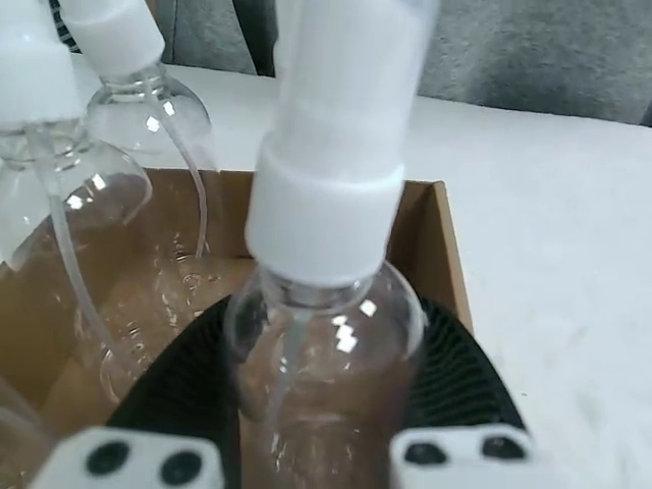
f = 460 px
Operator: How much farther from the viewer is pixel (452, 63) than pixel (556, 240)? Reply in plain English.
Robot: My estimate is 7.9cm.
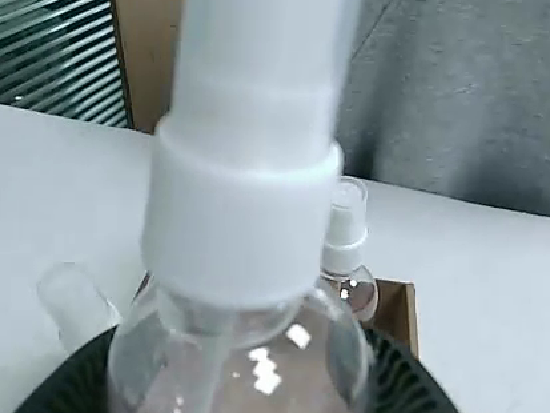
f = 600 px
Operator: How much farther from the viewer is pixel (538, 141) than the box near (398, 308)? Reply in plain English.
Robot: My estimate is 11.2cm.
